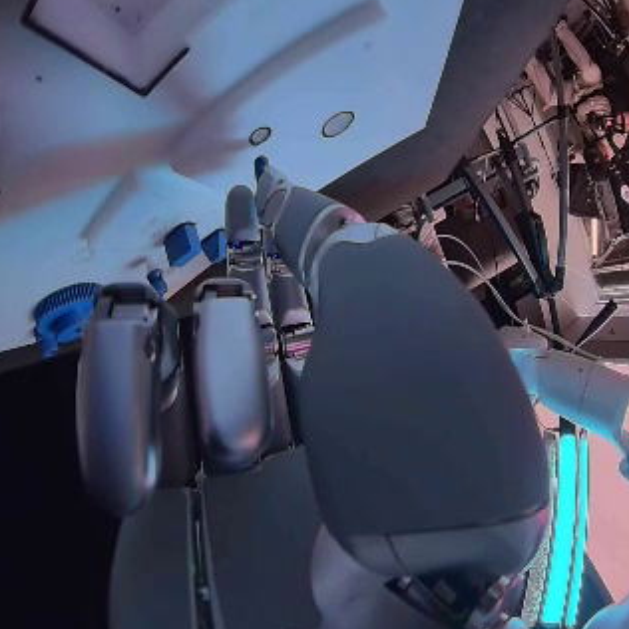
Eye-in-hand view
Input: closer one? the spot at pixel (221,50) / the spot at pixel (405,174)
Output: the spot at pixel (221,50)
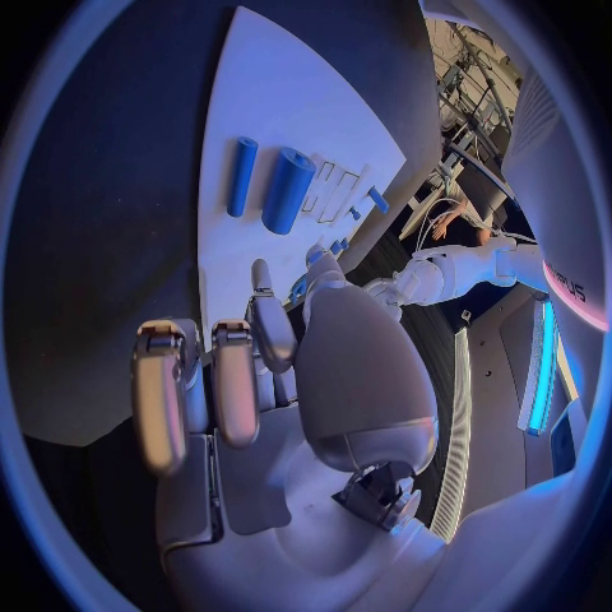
Input: closer one? the spot at pixel (211,194) / the spot at pixel (355,160)
Output: the spot at pixel (211,194)
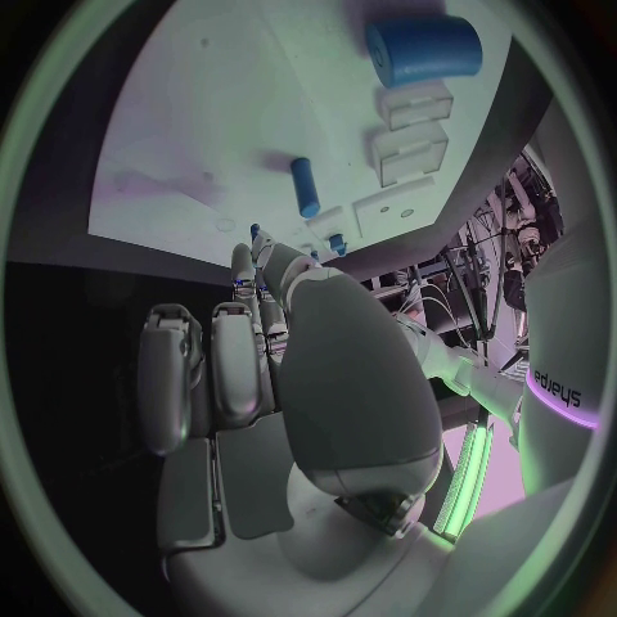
Input: closer one? the spot at pixel (399,208) / the spot at pixel (160,246)
Output: the spot at pixel (160,246)
